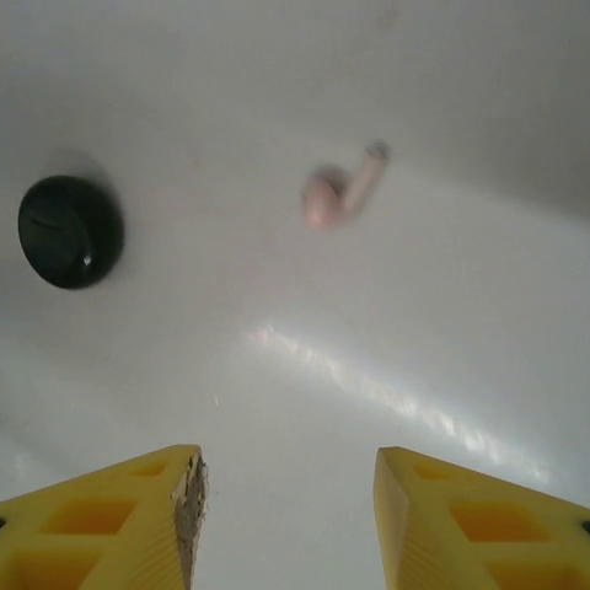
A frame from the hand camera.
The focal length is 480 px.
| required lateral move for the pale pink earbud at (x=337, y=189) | Right |
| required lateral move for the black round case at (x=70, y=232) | Left |
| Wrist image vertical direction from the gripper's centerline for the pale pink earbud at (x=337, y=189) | Up |
